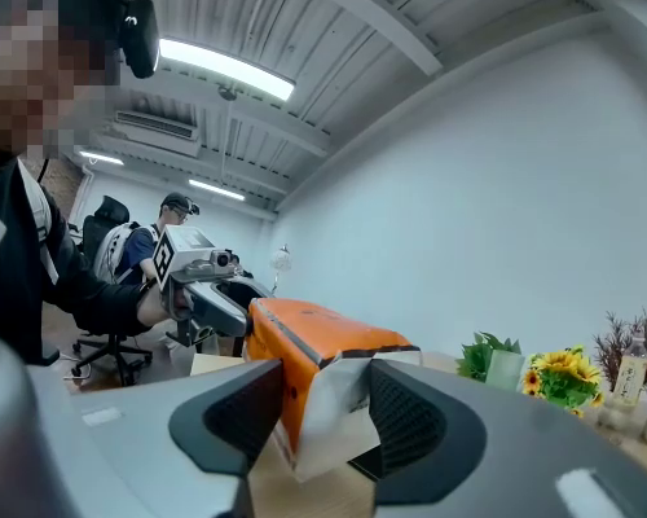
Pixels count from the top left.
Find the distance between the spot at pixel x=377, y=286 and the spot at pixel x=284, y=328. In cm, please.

137.0 cm

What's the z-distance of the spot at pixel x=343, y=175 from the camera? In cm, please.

223.9 cm

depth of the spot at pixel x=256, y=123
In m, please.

2.135 m

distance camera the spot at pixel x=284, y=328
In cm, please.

10.8 cm

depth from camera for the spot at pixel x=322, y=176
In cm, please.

279.4 cm

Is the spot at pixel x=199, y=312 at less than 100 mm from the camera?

no

